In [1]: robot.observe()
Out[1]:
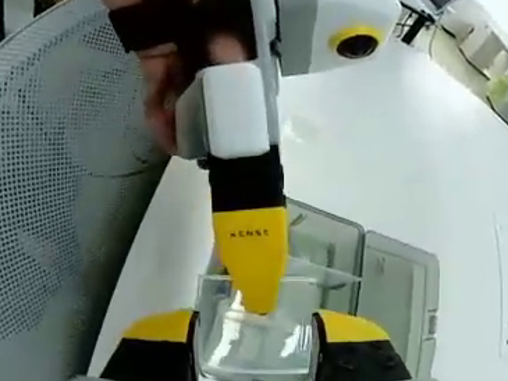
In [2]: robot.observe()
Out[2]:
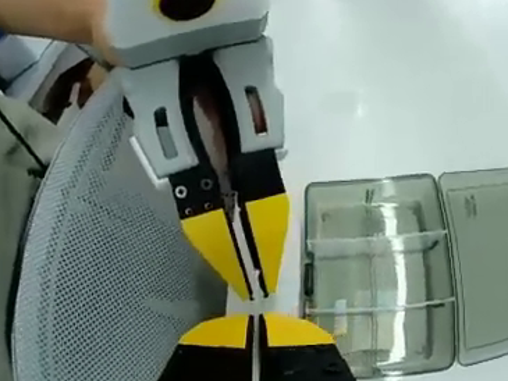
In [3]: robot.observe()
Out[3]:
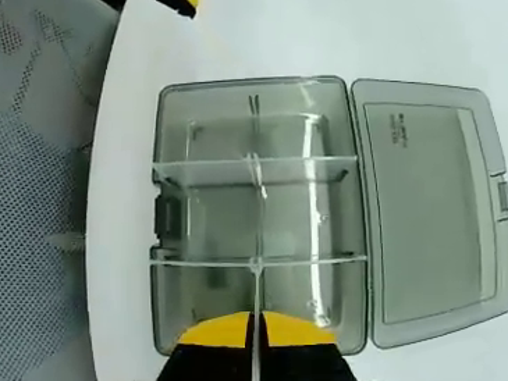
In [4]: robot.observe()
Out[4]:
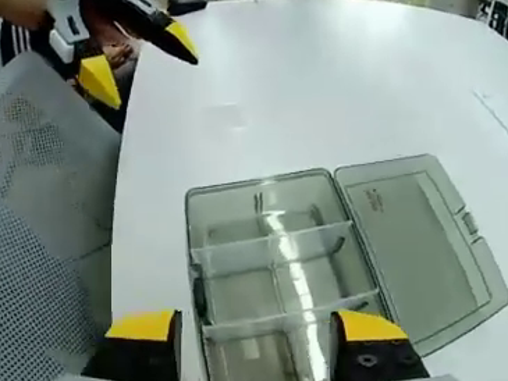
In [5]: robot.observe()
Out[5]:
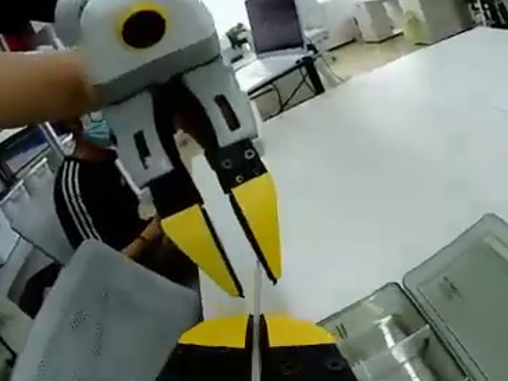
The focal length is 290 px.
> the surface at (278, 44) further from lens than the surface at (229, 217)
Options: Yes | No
Yes
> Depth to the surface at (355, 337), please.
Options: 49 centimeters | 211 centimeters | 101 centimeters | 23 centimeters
23 centimeters
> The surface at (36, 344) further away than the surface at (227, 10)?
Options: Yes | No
No
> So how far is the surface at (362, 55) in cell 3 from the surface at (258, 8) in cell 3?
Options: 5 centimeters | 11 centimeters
11 centimeters
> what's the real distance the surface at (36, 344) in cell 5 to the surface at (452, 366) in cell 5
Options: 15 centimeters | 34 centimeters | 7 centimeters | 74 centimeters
34 centimeters
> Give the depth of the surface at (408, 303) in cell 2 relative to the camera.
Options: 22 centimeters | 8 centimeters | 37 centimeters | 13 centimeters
22 centimeters
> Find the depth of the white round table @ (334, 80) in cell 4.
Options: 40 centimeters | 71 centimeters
40 centimeters
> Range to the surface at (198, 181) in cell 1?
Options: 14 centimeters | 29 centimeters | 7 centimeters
29 centimeters
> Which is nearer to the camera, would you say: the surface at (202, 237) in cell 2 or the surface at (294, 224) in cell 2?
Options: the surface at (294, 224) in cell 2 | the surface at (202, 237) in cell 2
the surface at (202, 237) in cell 2
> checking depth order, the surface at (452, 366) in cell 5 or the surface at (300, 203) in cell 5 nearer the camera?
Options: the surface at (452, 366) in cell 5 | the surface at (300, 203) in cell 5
the surface at (452, 366) in cell 5
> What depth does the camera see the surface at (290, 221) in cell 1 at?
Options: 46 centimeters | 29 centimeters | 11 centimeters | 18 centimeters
29 centimeters
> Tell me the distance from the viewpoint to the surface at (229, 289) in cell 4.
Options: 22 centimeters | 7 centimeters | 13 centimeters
22 centimeters
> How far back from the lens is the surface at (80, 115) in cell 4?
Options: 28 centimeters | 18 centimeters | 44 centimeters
28 centimeters
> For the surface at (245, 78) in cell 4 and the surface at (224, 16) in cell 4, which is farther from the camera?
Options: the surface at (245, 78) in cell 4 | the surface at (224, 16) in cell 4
the surface at (224, 16) in cell 4
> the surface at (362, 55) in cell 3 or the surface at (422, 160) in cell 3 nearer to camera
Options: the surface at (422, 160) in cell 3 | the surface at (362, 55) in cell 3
the surface at (422, 160) in cell 3
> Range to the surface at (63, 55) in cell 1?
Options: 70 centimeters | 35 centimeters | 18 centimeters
18 centimeters
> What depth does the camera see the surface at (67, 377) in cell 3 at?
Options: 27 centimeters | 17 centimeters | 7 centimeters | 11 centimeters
17 centimeters
